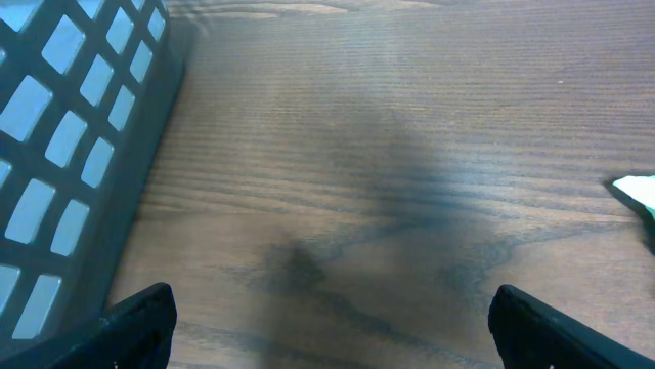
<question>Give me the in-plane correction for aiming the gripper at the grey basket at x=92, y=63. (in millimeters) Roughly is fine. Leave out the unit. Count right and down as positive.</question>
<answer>(-117, -55)</answer>
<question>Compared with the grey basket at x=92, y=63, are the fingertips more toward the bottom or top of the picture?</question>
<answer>Bottom.</answer>
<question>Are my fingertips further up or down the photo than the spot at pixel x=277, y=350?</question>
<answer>Up.</answer>
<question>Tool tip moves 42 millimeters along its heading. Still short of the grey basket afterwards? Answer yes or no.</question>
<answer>Yes.</answer>
